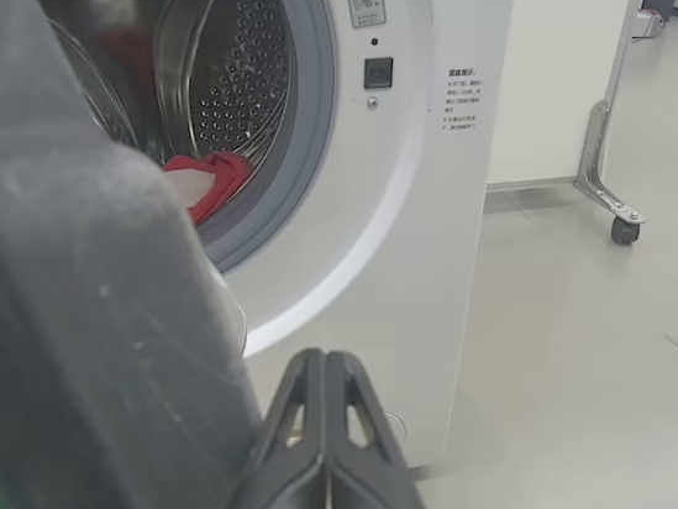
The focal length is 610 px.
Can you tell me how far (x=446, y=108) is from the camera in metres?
0.445

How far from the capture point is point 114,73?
70.6 centimetres

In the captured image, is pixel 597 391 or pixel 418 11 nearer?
pixel 418 11

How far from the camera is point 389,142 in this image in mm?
464

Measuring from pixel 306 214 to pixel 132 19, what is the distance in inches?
14.46

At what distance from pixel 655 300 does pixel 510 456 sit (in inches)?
23.72

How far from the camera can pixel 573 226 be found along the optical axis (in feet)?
4.665

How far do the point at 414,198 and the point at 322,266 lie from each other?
9.3 centimetres

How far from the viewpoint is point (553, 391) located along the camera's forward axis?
2.998 ft

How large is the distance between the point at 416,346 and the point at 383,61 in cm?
27.0

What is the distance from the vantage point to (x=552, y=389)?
91.3cm

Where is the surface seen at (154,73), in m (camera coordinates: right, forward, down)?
(-0.216, 0.717, -0.213)

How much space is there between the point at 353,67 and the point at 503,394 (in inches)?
24.02

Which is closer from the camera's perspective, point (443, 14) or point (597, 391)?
point (443, 14)

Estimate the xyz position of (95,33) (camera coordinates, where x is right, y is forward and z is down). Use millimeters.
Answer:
(-271, 680, -247)

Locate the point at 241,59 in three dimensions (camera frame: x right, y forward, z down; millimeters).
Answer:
(-115, 733, -231)

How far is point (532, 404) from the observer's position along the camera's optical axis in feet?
2.887

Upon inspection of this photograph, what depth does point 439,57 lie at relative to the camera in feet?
1.402

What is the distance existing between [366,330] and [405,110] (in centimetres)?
19.9

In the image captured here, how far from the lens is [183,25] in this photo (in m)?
0.699
